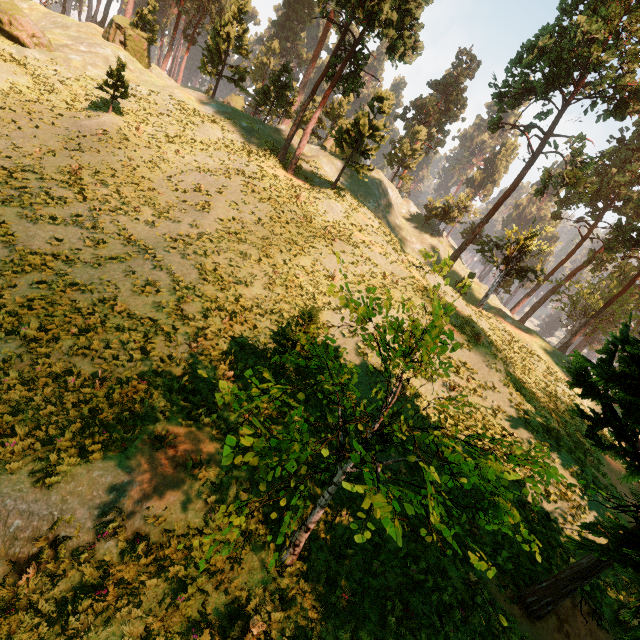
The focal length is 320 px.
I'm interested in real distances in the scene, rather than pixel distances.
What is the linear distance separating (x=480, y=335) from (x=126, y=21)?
48.7m

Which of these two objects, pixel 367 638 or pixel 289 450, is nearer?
pixel 289 450

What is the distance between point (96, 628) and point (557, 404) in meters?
31.5

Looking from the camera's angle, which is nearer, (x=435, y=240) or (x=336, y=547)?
(x=336, y=547)

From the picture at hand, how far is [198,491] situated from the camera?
8.29 m

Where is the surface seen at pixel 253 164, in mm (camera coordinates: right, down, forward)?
(-5130, -11997, 24688)

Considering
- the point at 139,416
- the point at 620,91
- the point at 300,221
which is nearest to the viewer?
the point at 139,416

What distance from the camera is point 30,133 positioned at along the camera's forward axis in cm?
2039

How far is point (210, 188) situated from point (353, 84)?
20.6 metres

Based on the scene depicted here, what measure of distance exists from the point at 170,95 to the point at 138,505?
36.4 m

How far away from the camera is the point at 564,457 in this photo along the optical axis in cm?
1408

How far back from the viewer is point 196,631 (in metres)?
6.33

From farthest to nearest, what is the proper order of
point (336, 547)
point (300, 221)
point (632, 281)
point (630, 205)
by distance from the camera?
point (630, 205), point (632, 281), point (300, 221), point (336, 547)

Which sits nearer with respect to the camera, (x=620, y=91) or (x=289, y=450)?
(x=289, y=450)

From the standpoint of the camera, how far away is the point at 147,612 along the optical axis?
6.37 metres

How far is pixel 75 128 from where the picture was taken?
72.2ft

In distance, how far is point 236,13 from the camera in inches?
1336

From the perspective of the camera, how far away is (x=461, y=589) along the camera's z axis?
861 cm

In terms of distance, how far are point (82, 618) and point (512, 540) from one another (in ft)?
38.7

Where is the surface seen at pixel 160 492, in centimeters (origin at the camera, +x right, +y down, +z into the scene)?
(-390, 422, 782)

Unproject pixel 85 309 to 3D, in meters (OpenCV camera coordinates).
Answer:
(-8.80, -0.39, 12.01)

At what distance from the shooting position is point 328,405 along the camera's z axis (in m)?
12.6

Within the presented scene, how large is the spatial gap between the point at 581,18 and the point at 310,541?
38.0 metres
